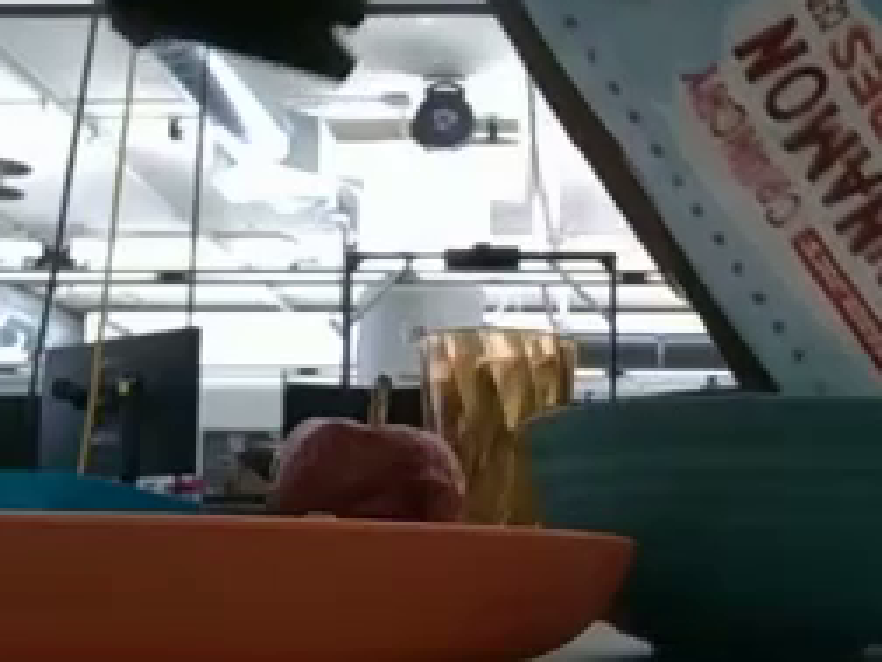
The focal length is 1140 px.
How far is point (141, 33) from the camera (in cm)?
43.2
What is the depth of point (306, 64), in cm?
40.5
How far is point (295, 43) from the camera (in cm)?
40.5
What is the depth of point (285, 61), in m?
0.409
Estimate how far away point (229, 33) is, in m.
0.402
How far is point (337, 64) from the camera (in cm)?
40.7
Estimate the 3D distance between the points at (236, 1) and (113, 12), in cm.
5.5
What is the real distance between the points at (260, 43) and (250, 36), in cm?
0.4
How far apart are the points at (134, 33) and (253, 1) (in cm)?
5.8
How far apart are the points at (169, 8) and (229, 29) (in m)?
0.021
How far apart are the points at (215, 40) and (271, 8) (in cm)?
2.3
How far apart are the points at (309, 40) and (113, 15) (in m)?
0.083
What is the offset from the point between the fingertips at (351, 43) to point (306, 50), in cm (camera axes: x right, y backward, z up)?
-2.0, -1.9, 0.4
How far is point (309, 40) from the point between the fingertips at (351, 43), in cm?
2.8
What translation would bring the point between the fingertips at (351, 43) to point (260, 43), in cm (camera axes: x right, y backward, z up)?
-3.5, -1.7, 0.6
